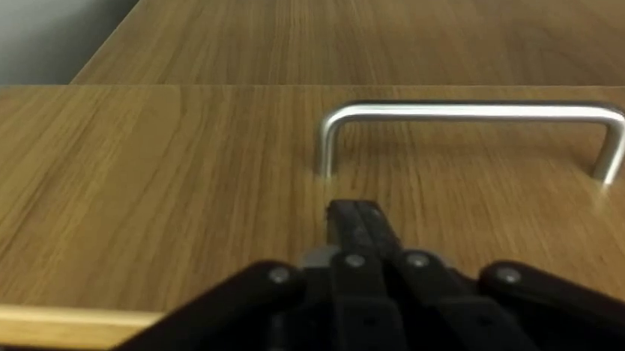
the spot at 515,3 depth from viewpoint (cm) ... 48.7
the spot at 411,253 depth from viewpoint (cm) ... 13.4
the spot at 519,344 depth from viewpoint (cm) ... 9.7
